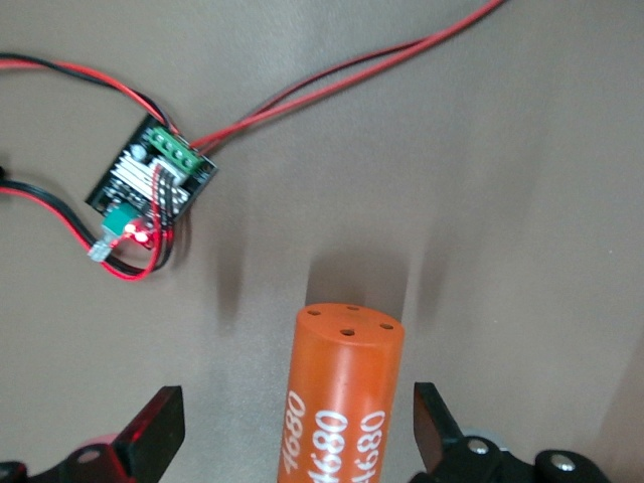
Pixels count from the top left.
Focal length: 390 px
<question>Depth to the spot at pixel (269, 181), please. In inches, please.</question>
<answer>6.8 inches from the camera.</answer>
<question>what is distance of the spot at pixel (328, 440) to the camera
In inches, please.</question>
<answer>It's about 5.9 inches away.</answer>
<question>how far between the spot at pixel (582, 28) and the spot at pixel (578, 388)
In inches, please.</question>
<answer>Around 6.5 inches.</answer>
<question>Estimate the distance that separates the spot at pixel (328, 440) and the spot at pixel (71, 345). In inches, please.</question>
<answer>I'd say 5.2 inches.</answer>
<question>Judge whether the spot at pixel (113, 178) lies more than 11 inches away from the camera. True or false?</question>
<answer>false</answer>
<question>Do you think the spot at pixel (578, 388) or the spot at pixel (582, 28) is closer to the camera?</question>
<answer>The spot at pixel (582, 28) is closer to the camera.</answer>
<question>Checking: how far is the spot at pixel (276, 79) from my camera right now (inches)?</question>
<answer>About 6.6 inches from the camera.</answer>
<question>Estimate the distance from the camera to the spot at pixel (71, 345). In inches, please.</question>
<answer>Close to 7.3 inches.</answer>
